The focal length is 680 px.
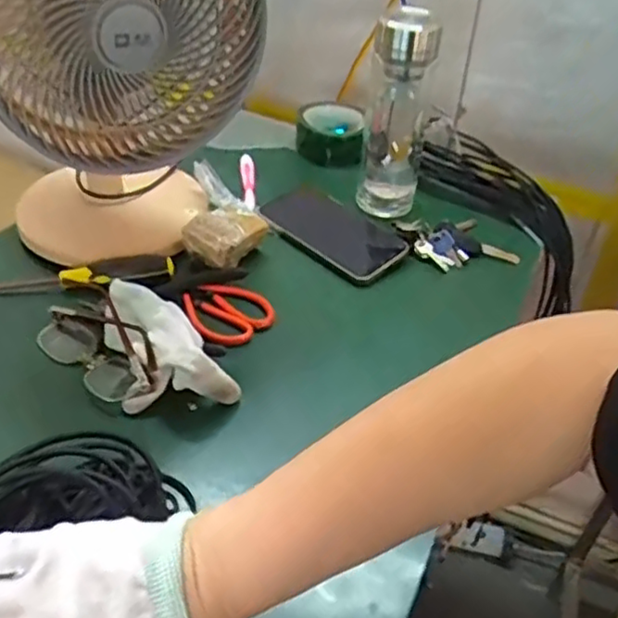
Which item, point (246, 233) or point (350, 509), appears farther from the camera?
point (246, 233)

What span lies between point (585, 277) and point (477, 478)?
821 millimetres

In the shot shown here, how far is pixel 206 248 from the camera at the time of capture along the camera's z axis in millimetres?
636

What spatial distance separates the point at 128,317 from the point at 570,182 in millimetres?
736

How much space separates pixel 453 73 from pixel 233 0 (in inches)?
20.97

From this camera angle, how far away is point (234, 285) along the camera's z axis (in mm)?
635

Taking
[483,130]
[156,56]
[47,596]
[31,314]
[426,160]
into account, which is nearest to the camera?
[47,596]

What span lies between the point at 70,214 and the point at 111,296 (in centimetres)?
15.2

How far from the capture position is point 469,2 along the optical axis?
3.103 ft

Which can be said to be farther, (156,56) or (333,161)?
(333,161)

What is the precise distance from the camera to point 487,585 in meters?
1.297

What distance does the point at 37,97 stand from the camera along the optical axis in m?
0.586

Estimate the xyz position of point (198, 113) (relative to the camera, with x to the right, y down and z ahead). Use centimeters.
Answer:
(-10.3, -18.2, 63.3)

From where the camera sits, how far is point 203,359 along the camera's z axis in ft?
1.624

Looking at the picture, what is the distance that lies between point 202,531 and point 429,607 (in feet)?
3.548

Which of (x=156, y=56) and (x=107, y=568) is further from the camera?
(x=156, y=56)

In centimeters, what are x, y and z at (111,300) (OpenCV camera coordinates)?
(-16.6, -0.7, 57.2)

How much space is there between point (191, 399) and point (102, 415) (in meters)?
0.069

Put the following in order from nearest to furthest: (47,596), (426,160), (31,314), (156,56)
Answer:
(47,596) < (156,56) < (31,314) < (426,160)

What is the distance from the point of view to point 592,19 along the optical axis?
92.1 centimetres

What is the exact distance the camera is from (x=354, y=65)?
3.310 feet

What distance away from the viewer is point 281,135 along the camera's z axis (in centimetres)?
92.2

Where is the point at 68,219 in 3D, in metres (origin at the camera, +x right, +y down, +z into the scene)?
(-0.239, -0.089, 0.674)
